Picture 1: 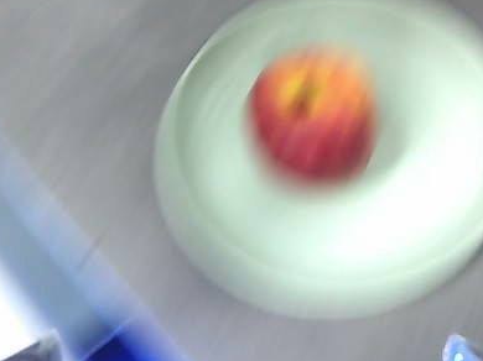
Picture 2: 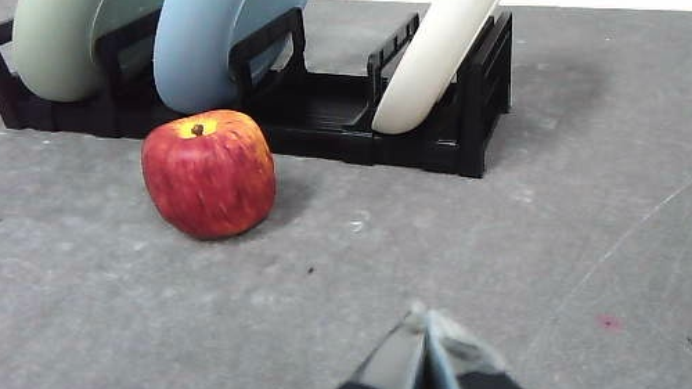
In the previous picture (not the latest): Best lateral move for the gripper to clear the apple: left.
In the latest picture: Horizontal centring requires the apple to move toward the right.
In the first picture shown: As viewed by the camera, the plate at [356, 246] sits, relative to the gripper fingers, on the right.
